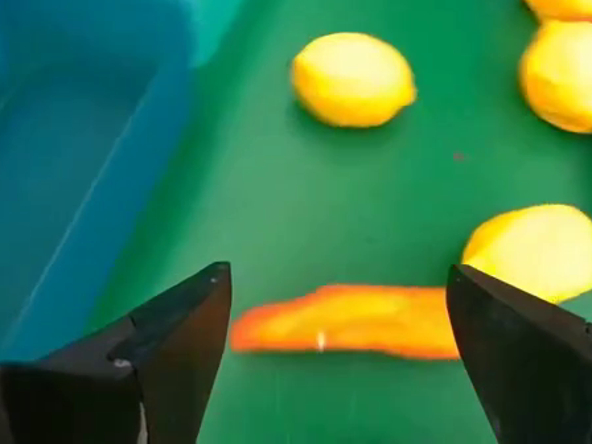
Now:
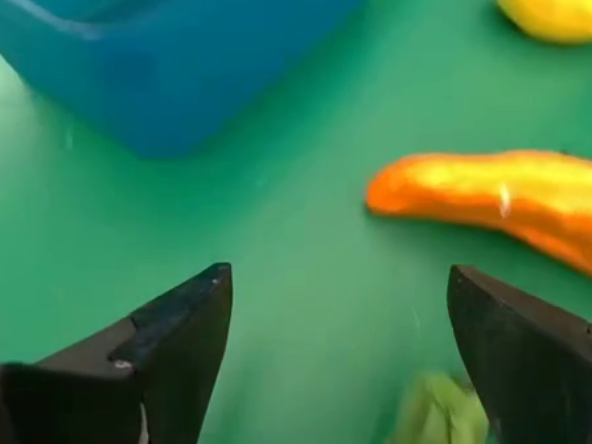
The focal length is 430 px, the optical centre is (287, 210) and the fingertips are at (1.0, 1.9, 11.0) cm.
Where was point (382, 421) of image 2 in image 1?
out of view
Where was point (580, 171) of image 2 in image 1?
[367, 299]
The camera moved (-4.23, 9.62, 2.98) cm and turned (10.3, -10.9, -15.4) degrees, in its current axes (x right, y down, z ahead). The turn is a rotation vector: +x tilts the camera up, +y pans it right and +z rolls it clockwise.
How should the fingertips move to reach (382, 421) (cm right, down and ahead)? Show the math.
Match in image 1: out of view, so can't triangulate
Estimated depth ≈ 12.9 cm
Right of the camera = (x − centre x) × depth / focal length = (382 − 287) × 12.9 / 430 = 2.9 cm
Down from the camera = (y − centre y) × depth / focal length = (421 − 210) × 12.9 / 430 = 6.3 cm
From the fingertips = (right, down, depth) − fingertips = (2.9, 6.3, 12.9) − (1.0, 1.9, 11.0) = (1.9, 4.4, 1.9) cm
If I closed now, would that point be between the fingertips? no
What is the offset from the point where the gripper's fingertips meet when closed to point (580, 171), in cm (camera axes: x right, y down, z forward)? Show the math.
Match in image 1: (367, 299)
Lens distortion: small
With the camera's turn undone = (367, 299) rotated by (-10.3, 10.9, 15.4) degrees = (421, 423)
Parallax in y = 423 − 171 = 252 px
Pixels from centre = 423 − 210 = 213 px
Depth = (focal length × move down − pixels from centre × move ahead) / parallax = (430 × 9.62 − 213 × 2.98) / 252 = (4136.6 − 634.74) / 252 = 3501.86 / 252 = 13.9 cm
Right of the camera = (x − centre x) × depth / focal length = (580 − 287) × 13.9 / 430 = 9.5 cm
Down from the camera = (y − centre y) × depth / focal length = (171 − 210) × 13.9 / 430 = -1.3 cm
From the fingertips = (right, down, depth) − fingertips = (9.5, -1.3, 13.9) − (1.0, 1.9, 11.0) = (8.5, -3.2, 2.9) cm
If I closed now, would that point be between the fingertips? no
